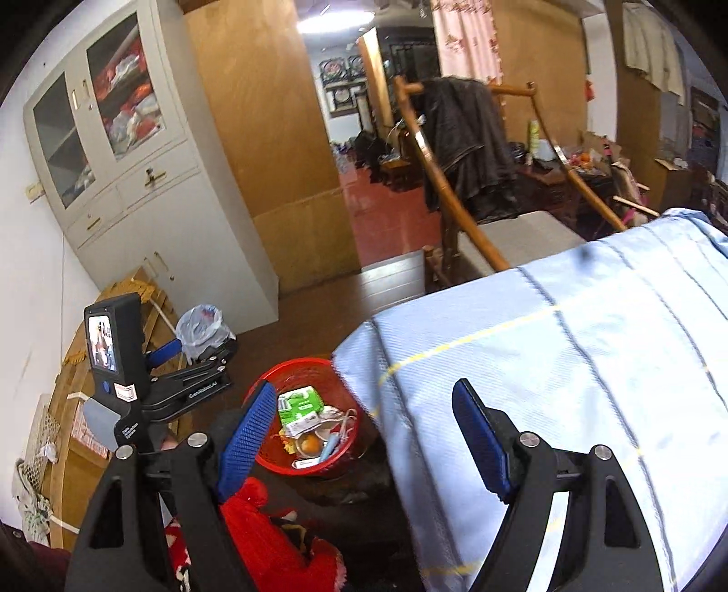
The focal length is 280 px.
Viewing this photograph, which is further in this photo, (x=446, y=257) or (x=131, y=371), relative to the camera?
(x=446, y=257)

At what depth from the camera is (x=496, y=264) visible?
504mm

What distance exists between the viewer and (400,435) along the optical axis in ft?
0.63

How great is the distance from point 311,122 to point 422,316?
4.448 feet

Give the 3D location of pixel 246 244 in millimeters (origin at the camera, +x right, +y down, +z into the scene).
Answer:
(-560, -309, 1208)

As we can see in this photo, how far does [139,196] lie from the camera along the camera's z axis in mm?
771

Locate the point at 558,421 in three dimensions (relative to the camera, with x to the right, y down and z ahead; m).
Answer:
(0.143, 0.082, 0.160)

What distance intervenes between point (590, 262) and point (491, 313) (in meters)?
0.17

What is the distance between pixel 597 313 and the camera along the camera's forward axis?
0.692 ft

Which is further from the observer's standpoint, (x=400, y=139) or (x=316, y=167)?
(x=400, y=139)

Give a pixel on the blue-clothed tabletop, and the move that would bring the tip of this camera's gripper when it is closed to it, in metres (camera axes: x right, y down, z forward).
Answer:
[569, 328], offset (0.188, -0.019, 0.081)

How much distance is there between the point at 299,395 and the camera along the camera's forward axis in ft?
1.61

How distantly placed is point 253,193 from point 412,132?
1013 mm

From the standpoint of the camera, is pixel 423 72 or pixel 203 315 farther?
pixel 423 72

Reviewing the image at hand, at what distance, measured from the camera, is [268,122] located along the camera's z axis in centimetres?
109.3

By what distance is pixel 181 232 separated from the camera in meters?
0.95

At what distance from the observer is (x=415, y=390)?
200 mm

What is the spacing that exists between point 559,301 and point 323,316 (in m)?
1.26
